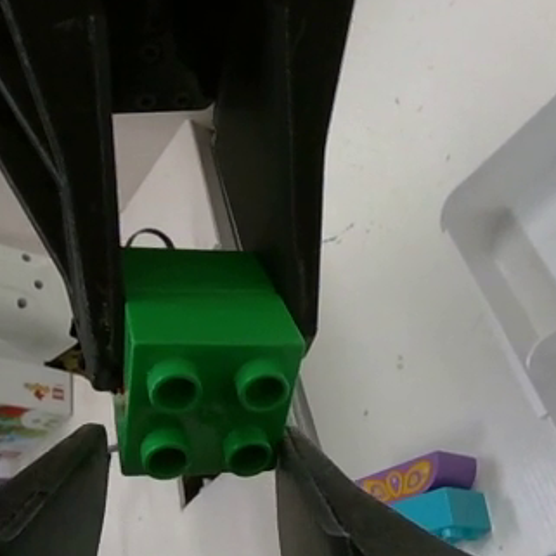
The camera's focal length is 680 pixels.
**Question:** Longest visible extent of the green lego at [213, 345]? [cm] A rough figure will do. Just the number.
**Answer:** 5

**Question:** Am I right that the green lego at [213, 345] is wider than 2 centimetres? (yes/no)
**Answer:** yes

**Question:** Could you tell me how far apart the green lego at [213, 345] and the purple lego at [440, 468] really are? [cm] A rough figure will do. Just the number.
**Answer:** 26

